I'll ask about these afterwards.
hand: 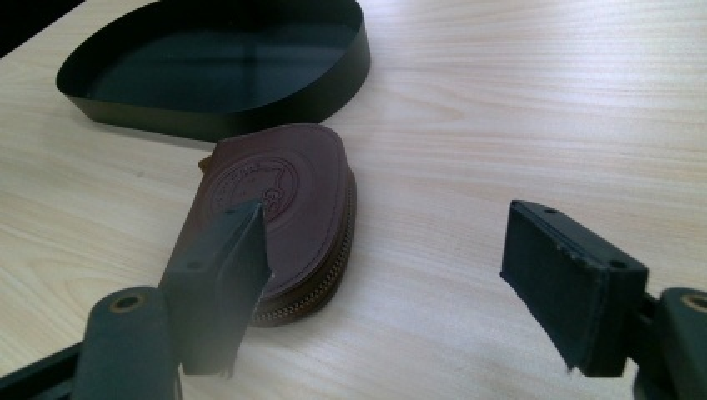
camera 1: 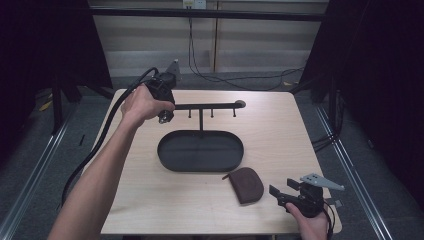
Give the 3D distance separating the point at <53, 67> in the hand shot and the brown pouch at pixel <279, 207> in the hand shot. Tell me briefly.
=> My estimate is 422 millimetres.
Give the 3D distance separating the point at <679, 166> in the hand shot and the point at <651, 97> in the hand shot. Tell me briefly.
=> About 48 millimetres.
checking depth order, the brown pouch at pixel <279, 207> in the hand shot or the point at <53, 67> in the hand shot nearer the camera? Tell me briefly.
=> It's the brown pouch at pixel <279, 207> in the hand shot.
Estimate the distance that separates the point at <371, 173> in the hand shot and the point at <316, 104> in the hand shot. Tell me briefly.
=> My estimate is 62 millimetres.
